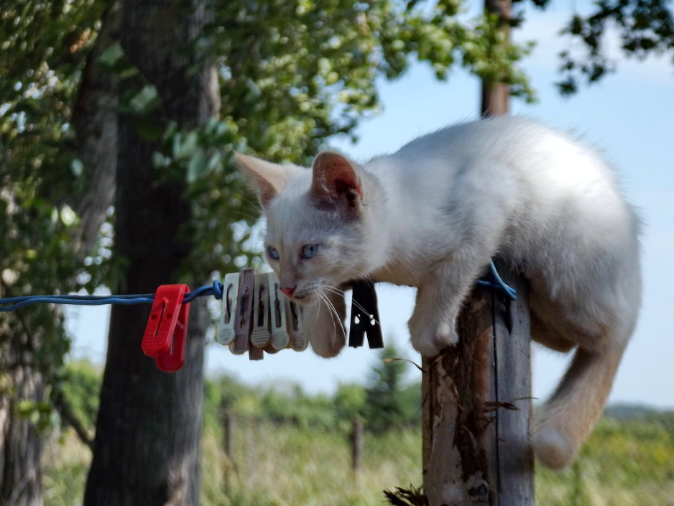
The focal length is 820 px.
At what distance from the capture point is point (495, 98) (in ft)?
24.6

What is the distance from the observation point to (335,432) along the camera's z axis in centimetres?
1367

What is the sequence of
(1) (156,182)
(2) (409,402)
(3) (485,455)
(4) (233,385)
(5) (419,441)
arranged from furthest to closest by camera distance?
1. (4) (233,385)
2. (2) (409,402)
3. (5) (419,441)
4. (1) (156,182)
5. (3) (485,455)

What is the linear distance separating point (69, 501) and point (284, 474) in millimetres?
2246

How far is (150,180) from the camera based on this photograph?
5.29 meters

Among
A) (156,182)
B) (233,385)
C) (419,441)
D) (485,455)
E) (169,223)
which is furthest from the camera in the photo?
(233,385)

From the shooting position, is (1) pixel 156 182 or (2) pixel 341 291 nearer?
(2) pixel 341 291

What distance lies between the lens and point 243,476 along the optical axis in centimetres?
899

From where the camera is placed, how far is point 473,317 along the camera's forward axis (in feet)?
6.88

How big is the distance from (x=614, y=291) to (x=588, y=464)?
600cm

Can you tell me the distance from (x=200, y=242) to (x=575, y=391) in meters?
3.02

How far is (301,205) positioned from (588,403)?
3.17 feet

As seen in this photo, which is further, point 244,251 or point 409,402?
point 409,402

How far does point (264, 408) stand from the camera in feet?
50.1

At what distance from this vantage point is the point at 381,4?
289 inches

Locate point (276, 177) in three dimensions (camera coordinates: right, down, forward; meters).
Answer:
(-0.18, -0.23, 2.48)

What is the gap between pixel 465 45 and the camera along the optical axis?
23.4 feet

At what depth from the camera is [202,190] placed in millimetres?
4316

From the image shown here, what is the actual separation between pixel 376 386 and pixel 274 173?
35.9 ft

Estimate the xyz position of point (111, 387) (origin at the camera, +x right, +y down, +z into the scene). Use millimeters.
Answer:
(-1450, 867, 5296)

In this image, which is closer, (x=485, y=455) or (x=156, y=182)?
(x=485, y=455)

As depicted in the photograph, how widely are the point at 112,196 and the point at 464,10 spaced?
3.65 m

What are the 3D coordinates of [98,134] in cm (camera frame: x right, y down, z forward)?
(-180, -89, 617)
